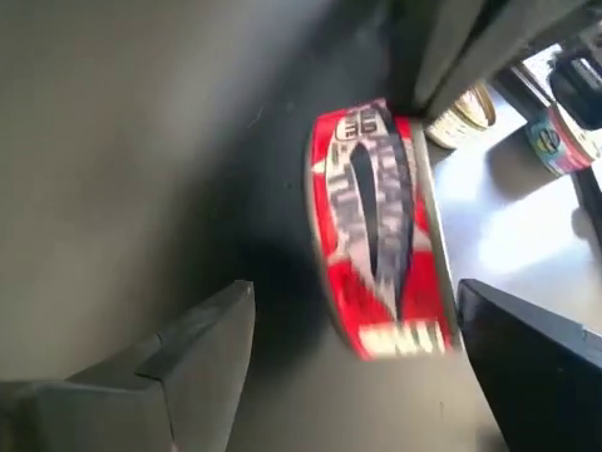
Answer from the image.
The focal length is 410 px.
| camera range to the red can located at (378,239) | 0.099m |
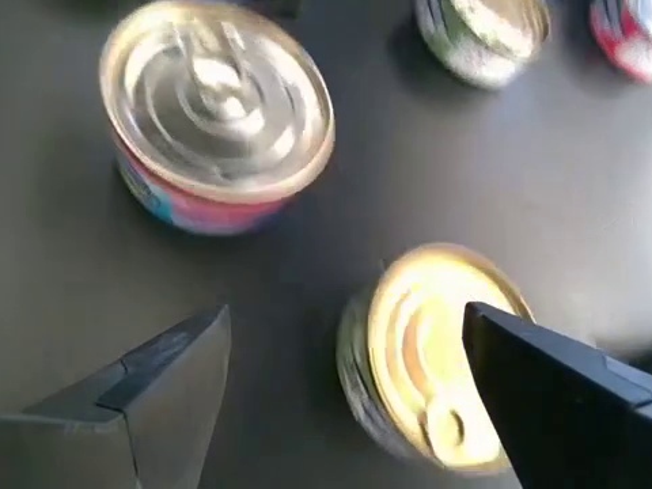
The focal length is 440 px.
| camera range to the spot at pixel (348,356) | 0.169m |
